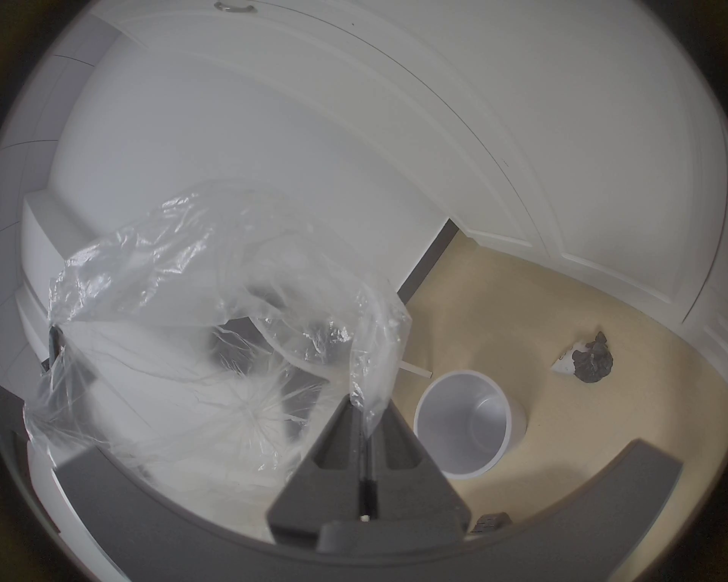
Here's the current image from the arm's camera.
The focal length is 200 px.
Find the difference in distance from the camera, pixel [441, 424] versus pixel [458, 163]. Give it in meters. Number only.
0.06
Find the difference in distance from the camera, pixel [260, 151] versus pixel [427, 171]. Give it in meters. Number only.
0.14
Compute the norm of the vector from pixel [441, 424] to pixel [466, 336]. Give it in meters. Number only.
0.35
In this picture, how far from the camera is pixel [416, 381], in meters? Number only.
0.76
